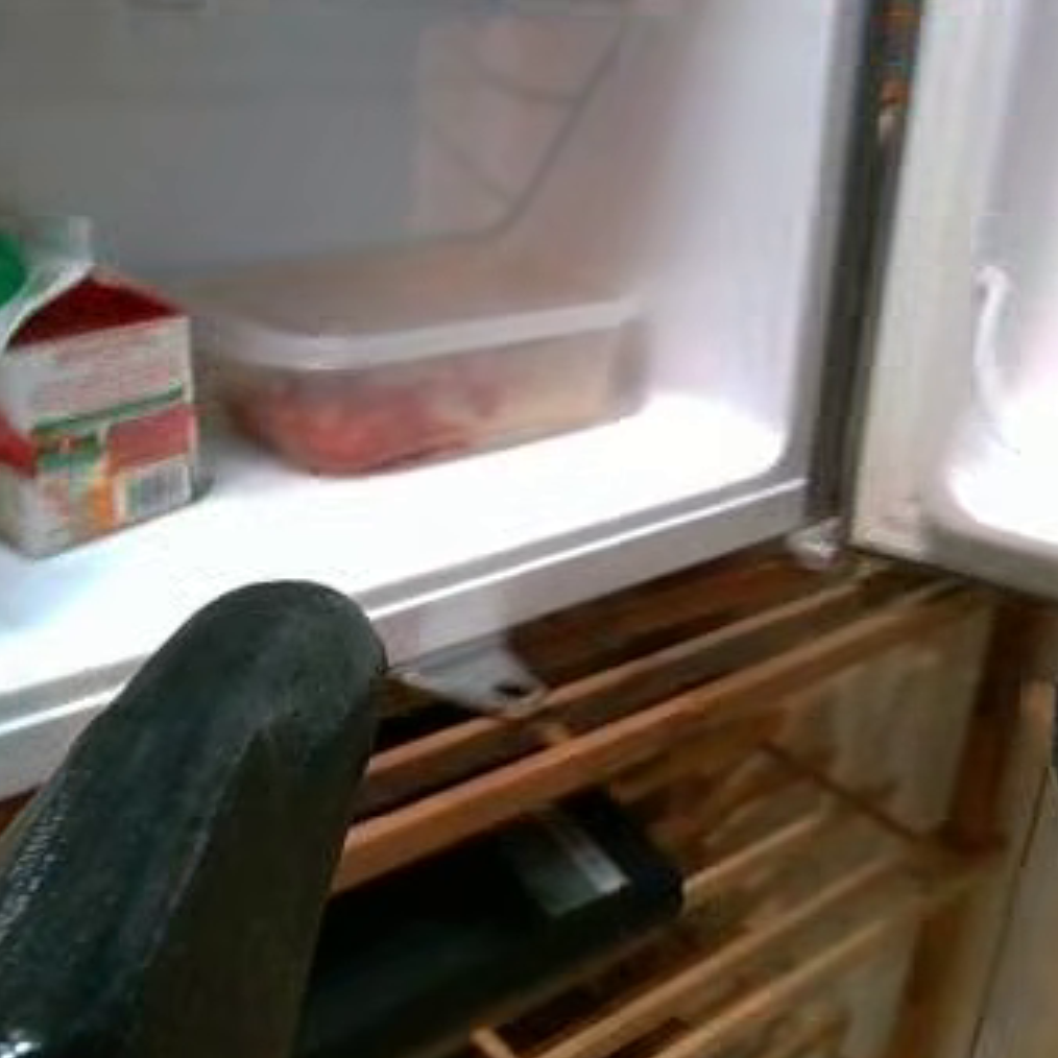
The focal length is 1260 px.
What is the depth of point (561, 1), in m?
0.577
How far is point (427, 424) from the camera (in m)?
0.521
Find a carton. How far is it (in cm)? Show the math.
Location: (51, 392)
Opposite edges: (20, 229), (87, 544)
Span in the image = sqrt((87 - 20)^2 + (544 - 229)^2) = 322 px
Actual span: about 10.9 cm
Depth = focal length * actual span / span in the image = 1260 * 10.9 / 322 = 42.7 cm
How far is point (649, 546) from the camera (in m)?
0.519
